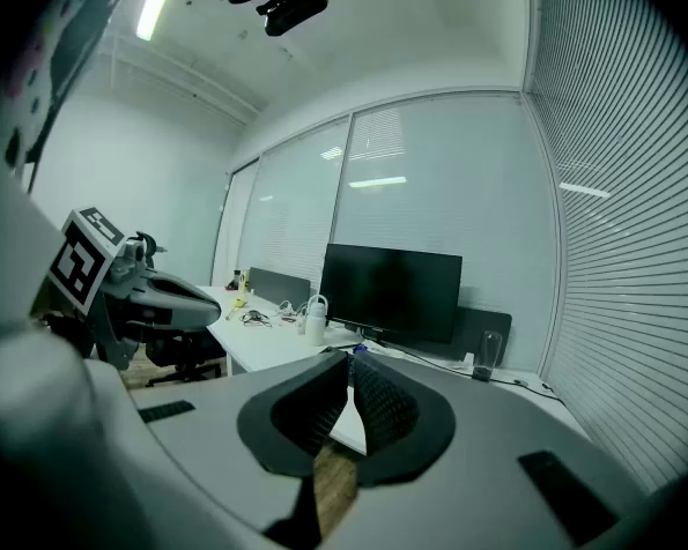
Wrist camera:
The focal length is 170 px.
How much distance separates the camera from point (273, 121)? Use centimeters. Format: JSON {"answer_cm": 187.6}
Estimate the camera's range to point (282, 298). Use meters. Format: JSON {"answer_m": 1.262}
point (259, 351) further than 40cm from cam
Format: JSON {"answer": true}
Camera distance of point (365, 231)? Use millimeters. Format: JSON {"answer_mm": 1008}
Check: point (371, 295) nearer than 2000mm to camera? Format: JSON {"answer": true}
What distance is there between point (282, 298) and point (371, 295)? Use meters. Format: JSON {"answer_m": 0.778}
